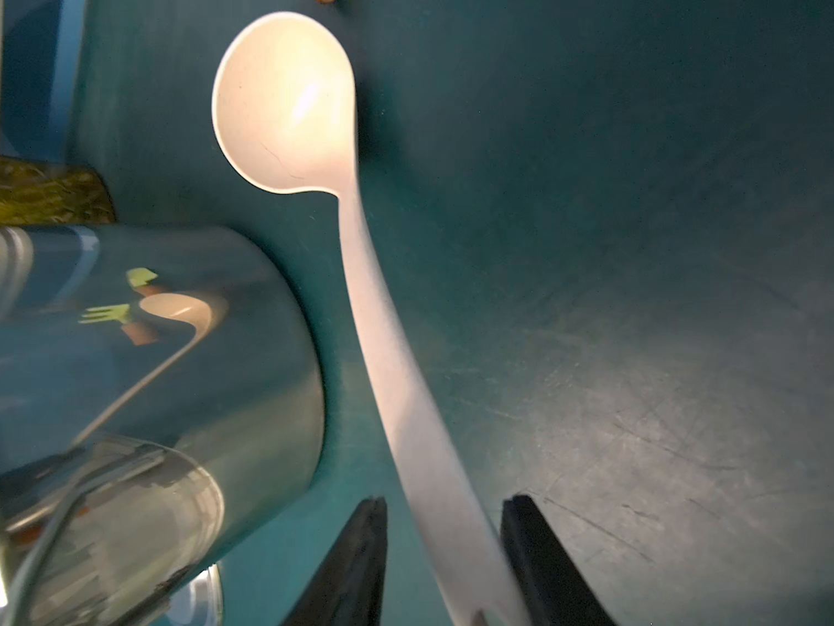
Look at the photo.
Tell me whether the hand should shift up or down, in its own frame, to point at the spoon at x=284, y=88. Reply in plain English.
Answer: In gripper coordinates, pointing straight at the spoon at x=284, y=88 requires the gripper to move up.
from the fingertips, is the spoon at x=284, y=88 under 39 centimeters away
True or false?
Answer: True
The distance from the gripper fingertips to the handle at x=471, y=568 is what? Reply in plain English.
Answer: The separation between the fingertips and the handle at x=471, y=568 measures 2.2 centimeters.
